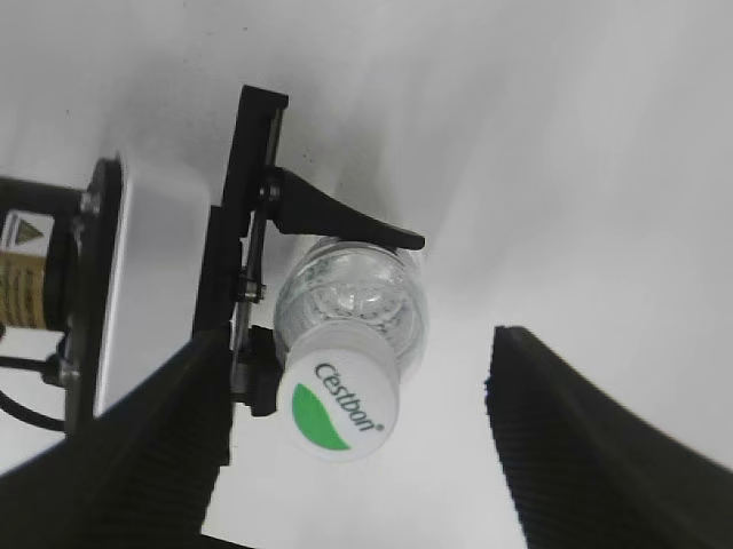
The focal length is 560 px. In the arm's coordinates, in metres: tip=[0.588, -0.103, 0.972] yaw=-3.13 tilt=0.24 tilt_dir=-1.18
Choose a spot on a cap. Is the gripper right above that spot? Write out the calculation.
Cap: at (339, 402)
Where the gripper would land: (371, 326)
Offset right in the image ≈ -0.008 m
Offset up in the image ≈ -0.016 m
Image right, in the arm's axes = (cos(yaw), sin(yaw)) = (cos(-3.13), sin(-3.13)) = (-1.000, -0.012)
Image up, in the arm's axes = (-sin(yaw), cos(yaw)) = (0.012, -1.000)
Move = offset right × image right + offset up × image up = -0.008 × (-1.000, -0.012) + (-0.016) × (0.012, -1.000) = (0.008, 0.016) m
Target = tip + move = (0.588, -0.103) + (0.008, 0.016) = (0.596, -0.087) m
Length of the move = √(0.008² + 0.016²) = 0.018 m
Lined up (within 0.02 m)? 0.018 < 0.02, so yes
